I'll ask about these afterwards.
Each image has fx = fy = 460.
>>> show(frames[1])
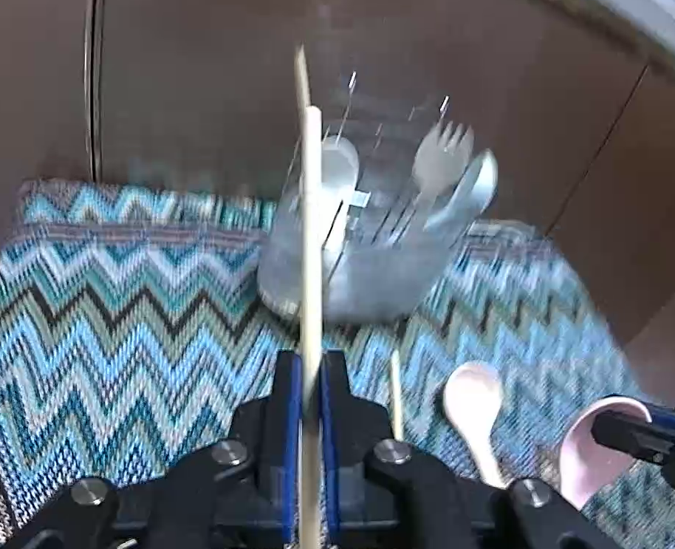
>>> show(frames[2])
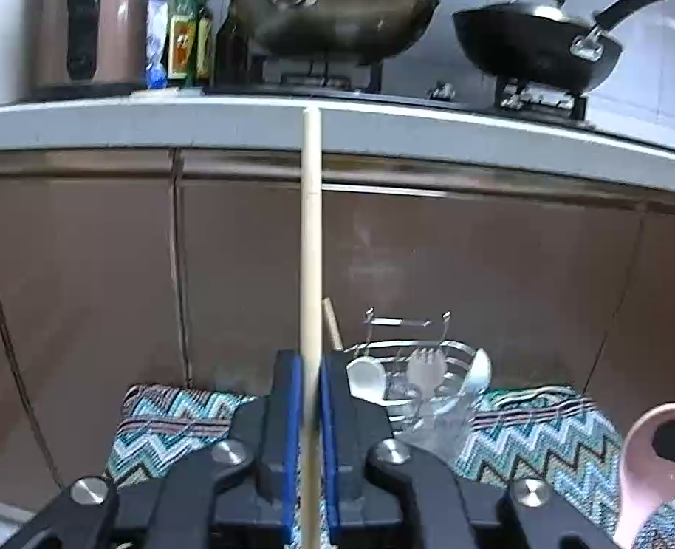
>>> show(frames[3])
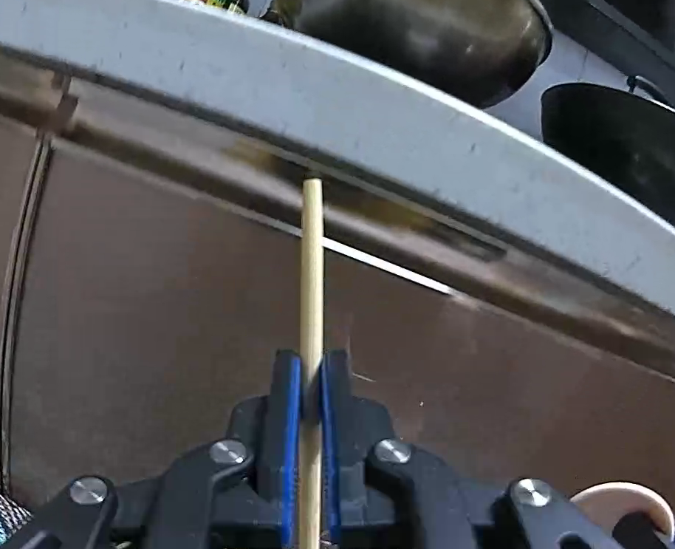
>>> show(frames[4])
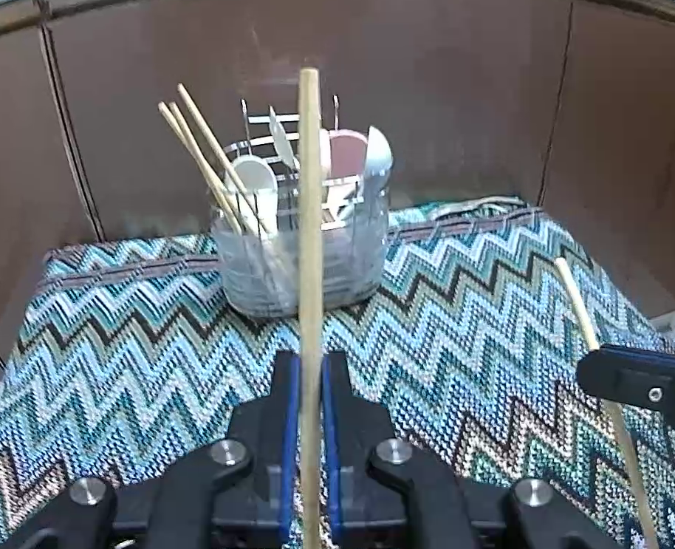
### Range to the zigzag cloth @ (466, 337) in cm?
37 cm

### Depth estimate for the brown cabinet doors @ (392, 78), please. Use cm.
43 cm

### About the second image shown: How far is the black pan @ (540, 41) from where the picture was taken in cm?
58 cm

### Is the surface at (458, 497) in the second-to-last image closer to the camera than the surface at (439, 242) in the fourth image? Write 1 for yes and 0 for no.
1

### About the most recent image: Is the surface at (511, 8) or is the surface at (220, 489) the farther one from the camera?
the surface at (511, 8)

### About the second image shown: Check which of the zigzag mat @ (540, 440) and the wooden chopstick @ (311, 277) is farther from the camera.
the zigzag mat

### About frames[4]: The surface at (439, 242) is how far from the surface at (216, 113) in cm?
27 cm

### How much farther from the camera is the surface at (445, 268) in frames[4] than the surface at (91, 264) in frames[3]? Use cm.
24 cm

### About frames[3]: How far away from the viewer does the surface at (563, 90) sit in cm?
49 cm

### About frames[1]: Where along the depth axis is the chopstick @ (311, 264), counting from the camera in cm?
13 cm

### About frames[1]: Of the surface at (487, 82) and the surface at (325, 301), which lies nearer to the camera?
the surface at (325, 301)

